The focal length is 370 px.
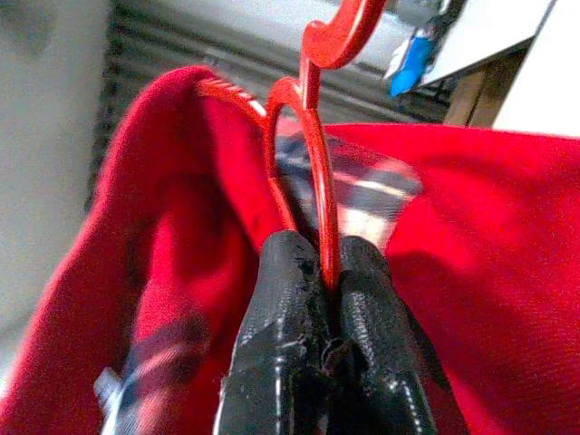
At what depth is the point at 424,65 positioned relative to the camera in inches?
39.90

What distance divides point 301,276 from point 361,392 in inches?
0.86

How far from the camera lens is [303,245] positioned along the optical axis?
7.8 cm

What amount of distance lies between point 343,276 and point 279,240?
16 millimetres

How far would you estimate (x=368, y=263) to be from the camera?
0.075 meters

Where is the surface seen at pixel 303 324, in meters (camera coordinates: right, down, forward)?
(0.002, 0.018, 0.060)

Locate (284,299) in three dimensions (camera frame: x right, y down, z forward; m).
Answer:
(-0.001, 0.015, 0.063)

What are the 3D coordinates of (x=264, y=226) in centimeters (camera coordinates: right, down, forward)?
(-1.0, 0.5, 14.8)

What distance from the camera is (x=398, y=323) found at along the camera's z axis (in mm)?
62

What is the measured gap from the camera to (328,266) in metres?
0.073

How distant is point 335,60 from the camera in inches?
2.64

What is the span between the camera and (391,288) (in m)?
0.070

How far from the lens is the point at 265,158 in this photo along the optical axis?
0.433ft

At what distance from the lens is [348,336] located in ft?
0.210

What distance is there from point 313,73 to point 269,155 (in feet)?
0.177

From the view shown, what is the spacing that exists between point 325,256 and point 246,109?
86mm

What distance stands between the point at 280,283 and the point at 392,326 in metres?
0.021
